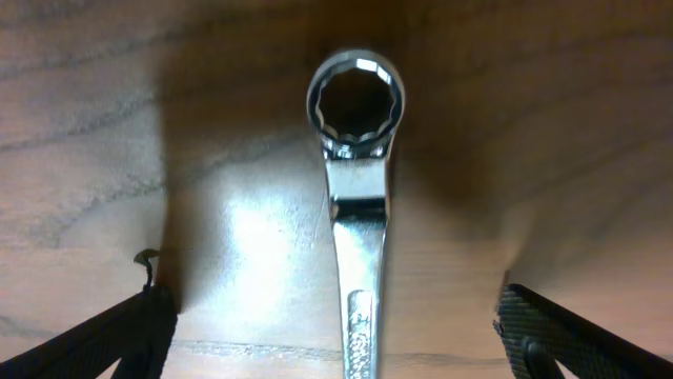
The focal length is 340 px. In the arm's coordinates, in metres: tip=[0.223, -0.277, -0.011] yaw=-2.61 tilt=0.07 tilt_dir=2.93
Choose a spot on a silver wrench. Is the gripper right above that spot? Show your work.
Silver wrench: pixel (355, 116)
Spot straight below the gripper: (332, 313)
Error right in the picture ≈ 0.004 m
Error up in the picture ≈ 0.057 m
Picture right, in the arm's axes = (cos(yaw), sin(yaw)) = (cos(-2.61), sin(-2.61)) = (-0.862, -0.507)
Picture up, in the arm's axes = (-sin(yaw), cos(yaw)) = (0.507, -0.862)
Move = error right · picture right + error up · picture up = 0.004 · (-0.862, -0.507) + 0.057 · (0.507, -0.862) = (0.025, -0.051) m
Target = tip + move = (0.223, -0.277) + (0.025, -0.051) = (0.248, -0.328) m
Distance to move = √(0.025² + (-0.051)²) = 0.057 m
Lined up (within 0.02 m)? 0.057 ≥ 0.02, so no
